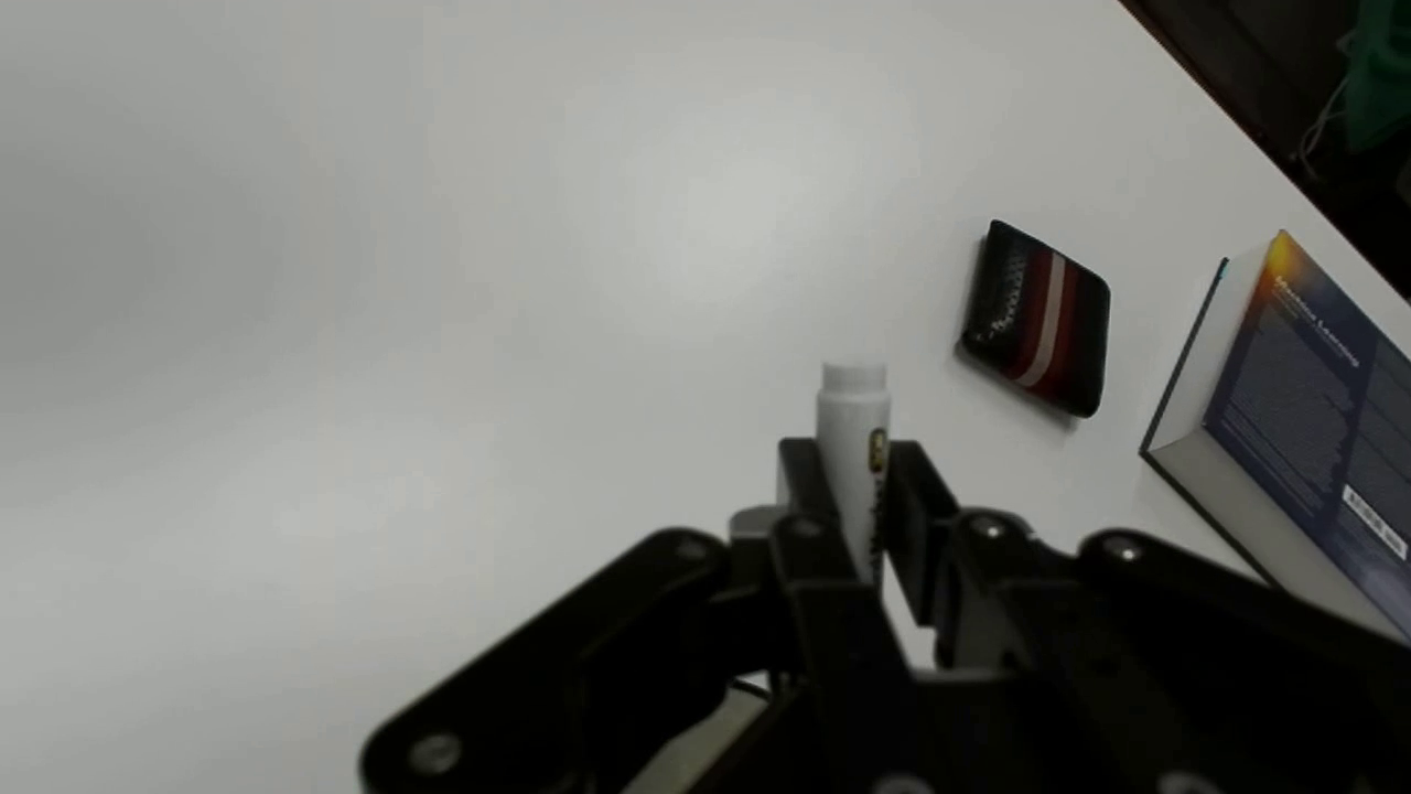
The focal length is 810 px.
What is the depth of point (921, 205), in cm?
50.4
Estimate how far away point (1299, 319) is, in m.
0.55
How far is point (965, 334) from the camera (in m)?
0.46
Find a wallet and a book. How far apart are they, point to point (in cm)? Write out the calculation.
Wallet: pixel (1036, 321), depth ≈ 47.0 cm
Book: pixel (1301, 408), depth ≈ 51.3 cm
Gap across the image ≈ 19.2 cm
Depth gap = 51.3 - 47.0 = 4.3 cm
Total distance = sqrt(gap across the image^2 + depth gap^2) = sqrt(19.2^2 + 4.3^2) = 19.7 cm
